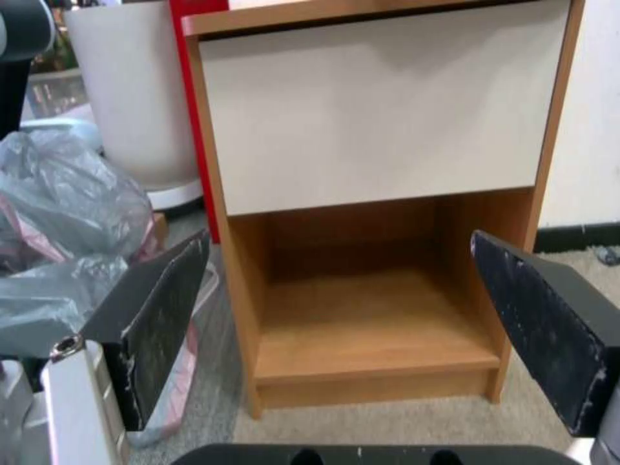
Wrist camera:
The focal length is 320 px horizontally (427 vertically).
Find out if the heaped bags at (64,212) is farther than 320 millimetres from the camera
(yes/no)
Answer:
Yes.
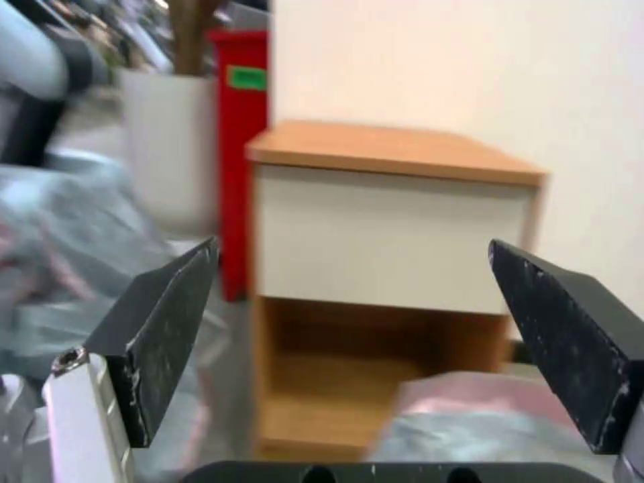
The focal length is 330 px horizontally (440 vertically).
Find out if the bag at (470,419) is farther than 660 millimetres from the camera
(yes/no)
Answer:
No.
